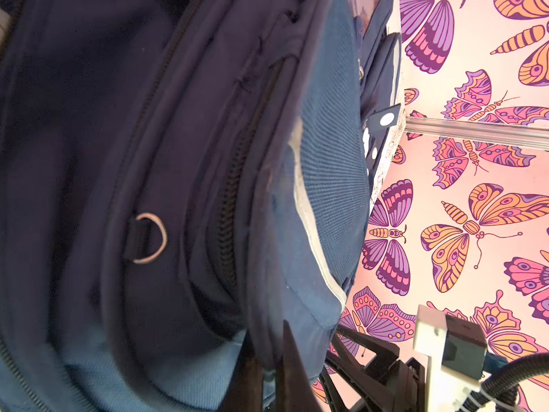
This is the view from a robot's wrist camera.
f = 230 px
Which is closer to the camera if you compare the spot at (x=423, y=195) and the spot at (x=476, y=64)?
The spot at (x=476, y=64) sits closer.

Which is closer to the camera if you compare the spot at (x=527, y=122) and the spot at (x=38, y=294)?
The spot at (x=38, y=294) sits closer.

Which is closer to the camera if you compare the spot at (x=487, y=308) and the spot at (x=378, y=214)?
The spot at (x=487, y=308) sits closer.

What's the depth of the spot at (x=374, y=279) in this frame?
Looks like 71.9 centimeters.

